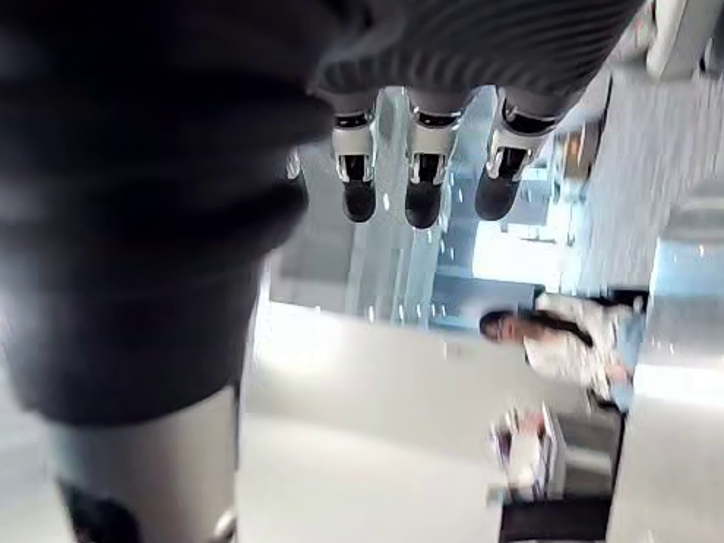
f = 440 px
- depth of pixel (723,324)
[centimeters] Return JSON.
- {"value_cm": 35.5}
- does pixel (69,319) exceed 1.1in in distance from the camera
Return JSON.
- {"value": true}
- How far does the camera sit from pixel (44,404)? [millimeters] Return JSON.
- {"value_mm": 59}
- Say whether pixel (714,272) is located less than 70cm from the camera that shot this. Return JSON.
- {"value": true}
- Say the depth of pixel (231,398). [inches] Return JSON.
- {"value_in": 2.7}
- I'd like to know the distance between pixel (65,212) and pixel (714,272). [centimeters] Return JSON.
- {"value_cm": 47.5}
